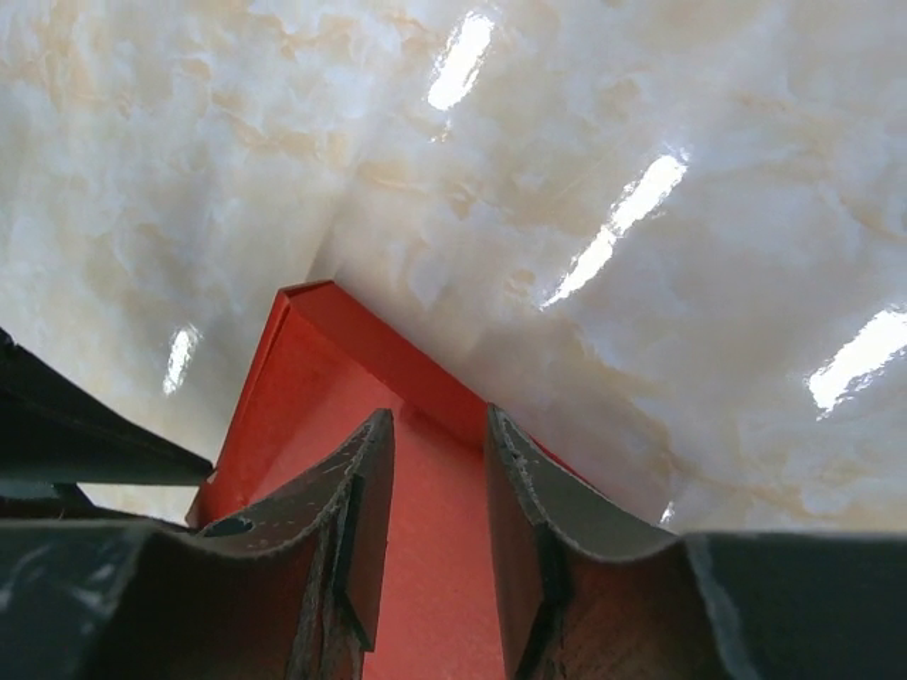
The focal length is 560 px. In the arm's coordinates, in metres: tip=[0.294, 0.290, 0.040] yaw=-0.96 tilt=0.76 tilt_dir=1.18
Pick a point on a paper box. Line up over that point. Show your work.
Paper box: at (312, 383)
Going straight down, the gripper lands at: (451, 411)
Offset right in the image: about -0.044 m
Offset up in the image: about 0.003 m
Image right, in the arm's axes = (cos(yaw), sin(yaw)) = (cos(-0.96), sin(-0.96)) = (0.574, -0.819)
Image up, in the arm's axes = (-sin(yaw), cos(yaw)) = (0.819, 0.574)
Move = offset right * image right + offset up * image up = -0.044 * (0.574, -0.819) + 0.003 * (0.819, 0.574) = (-0.023, 0.038) m
New position = tip + move = (0.294, 0.290) + (-0.023, 0.038) = (0.271, 0.328) m
Length of the move = sqrt((-0.023)^2 + 0.038^2) = 0.044 m
Lined up before moving (within 0.02 m)? 0.044 >= 0.02, so no
